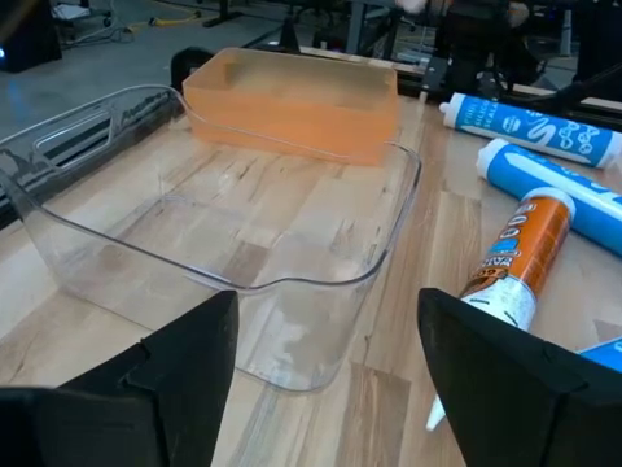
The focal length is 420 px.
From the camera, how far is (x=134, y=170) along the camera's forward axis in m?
0.462

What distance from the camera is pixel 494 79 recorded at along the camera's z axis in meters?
0.698

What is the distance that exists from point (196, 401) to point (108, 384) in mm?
20

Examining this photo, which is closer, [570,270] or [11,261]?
[11,261]

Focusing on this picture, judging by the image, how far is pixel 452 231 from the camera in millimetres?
429

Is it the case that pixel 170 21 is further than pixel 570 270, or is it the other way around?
pixel 170 21

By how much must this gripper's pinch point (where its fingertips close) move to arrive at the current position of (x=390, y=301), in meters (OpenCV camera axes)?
(0.059, 0.035, 0.234)

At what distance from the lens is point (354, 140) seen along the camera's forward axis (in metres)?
0.477

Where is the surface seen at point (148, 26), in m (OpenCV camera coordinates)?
(-1.732, -2.198, 4.394)

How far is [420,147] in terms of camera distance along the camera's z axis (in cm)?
58.0

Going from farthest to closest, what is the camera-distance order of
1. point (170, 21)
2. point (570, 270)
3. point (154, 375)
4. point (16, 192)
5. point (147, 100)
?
point (170, 21) > point (147, 100) > point (570, 270) > point (16, 192) > point (154, 375)

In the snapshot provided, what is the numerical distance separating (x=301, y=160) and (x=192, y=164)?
12.8 cm

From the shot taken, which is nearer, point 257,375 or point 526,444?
point 526,444

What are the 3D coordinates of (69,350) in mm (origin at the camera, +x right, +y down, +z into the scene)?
(-163, 79, 274)

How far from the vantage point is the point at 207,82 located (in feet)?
1.848

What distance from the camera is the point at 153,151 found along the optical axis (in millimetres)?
501

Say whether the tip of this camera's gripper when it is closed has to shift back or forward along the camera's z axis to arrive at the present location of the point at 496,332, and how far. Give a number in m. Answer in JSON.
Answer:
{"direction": "back", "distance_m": 0.031}

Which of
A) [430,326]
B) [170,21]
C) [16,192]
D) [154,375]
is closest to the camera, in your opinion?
[154,375]

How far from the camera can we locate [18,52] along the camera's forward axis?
3108 mm

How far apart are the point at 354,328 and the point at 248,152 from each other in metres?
0.274

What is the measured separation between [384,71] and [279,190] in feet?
0.904

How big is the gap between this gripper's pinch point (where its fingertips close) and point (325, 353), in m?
0.197

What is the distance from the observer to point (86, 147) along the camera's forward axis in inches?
15.99

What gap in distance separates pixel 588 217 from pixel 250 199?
13.32 inches

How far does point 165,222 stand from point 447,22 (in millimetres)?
540

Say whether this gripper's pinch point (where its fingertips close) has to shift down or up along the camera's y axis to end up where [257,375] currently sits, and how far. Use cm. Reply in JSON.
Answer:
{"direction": "down", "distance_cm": 7.4}

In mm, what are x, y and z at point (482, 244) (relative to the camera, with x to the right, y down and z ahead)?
(168, 11, 418)
